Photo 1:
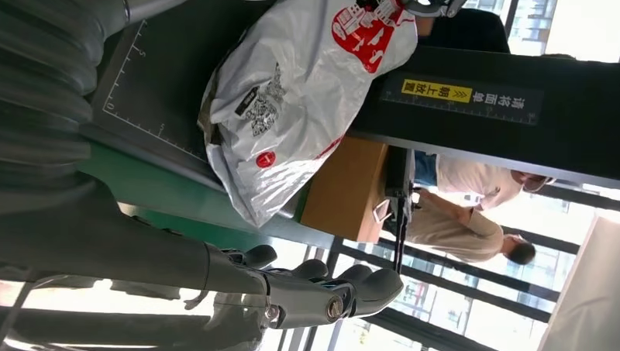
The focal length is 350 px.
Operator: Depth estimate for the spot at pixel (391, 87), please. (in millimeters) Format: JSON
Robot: {"answer_mm": 488}
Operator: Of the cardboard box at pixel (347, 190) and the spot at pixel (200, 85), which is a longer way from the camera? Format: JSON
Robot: {"answer": "cardboard box at pixel (347, 190)"}
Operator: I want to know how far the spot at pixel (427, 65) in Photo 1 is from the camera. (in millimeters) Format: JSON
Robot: {"answer_mm": 475}
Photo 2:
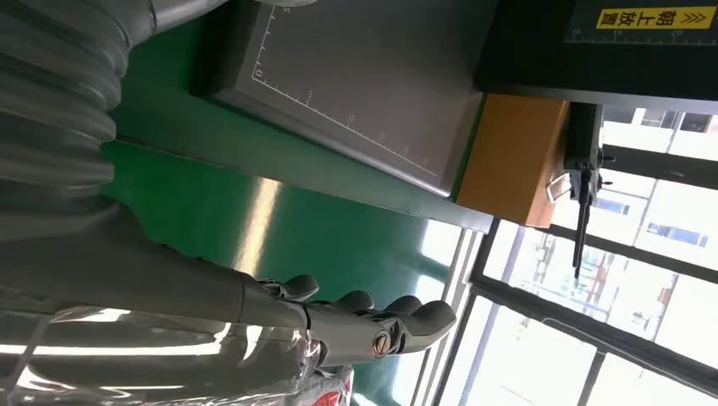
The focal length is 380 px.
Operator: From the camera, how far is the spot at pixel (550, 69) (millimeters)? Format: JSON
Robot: {"answer_mm": 415}
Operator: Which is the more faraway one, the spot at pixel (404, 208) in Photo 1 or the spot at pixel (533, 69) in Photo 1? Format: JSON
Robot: {"answer": "spot at pixel (404, 208) in Photo 1"}
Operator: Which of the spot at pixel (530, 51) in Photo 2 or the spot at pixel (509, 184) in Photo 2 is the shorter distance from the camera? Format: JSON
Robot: {"answer": "spot at pixel (530, 51) in Photo 2"}
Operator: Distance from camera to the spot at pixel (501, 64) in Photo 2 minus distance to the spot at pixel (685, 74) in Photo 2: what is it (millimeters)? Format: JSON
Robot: {"answer_mm": 109}
